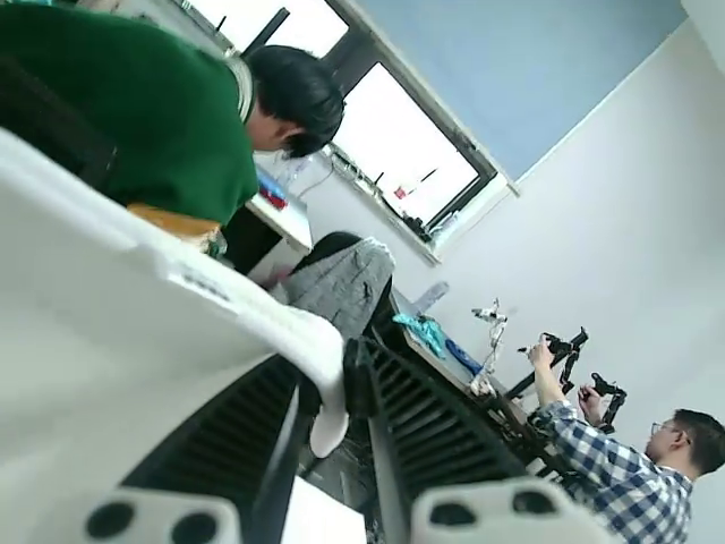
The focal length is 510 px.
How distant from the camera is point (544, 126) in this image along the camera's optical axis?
110.45 inches

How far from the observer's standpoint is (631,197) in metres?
3.04

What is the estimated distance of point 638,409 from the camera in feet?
11.45

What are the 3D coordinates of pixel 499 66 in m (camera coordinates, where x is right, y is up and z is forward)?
(0.670, 1.078, 2.681)

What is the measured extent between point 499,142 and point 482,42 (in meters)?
0.52

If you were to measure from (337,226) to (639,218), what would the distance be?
181.4cm

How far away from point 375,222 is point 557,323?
1346 mm

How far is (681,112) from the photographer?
287.0cm

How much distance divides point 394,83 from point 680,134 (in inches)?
64.98

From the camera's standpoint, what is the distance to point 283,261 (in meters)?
2.53

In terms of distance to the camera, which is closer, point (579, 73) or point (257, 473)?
point (257, 473)

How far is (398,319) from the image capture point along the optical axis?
86.87 inches

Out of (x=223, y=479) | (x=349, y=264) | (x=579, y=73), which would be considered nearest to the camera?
(x=223, y=479)

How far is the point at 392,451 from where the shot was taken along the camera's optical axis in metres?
0.09

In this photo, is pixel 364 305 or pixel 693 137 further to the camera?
pixel 693 137

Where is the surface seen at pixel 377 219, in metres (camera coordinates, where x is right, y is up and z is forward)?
(0.041, 0.314, 2.998)

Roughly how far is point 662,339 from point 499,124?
1816mm

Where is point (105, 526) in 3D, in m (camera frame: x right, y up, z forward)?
(-0.036, -0.034, 0.069)

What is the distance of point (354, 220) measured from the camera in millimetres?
2986

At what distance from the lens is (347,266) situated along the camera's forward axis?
2.02 m

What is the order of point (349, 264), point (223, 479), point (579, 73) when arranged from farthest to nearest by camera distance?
point (579, 73) → point (349, 264) → point (223, 479)

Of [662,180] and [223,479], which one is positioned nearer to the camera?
[223,479]

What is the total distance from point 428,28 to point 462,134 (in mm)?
571
